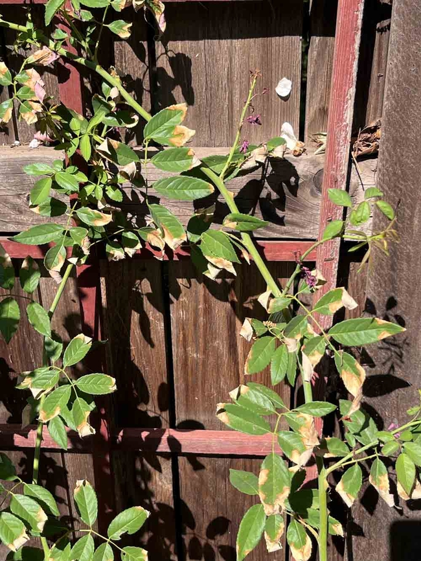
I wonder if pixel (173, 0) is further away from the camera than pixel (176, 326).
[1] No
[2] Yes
[1] No
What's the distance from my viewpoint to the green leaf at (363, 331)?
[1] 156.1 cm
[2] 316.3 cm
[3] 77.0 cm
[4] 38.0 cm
[3] 77.0 cm
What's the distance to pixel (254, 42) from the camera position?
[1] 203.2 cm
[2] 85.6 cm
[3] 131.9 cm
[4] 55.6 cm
[2] 85.6 cm
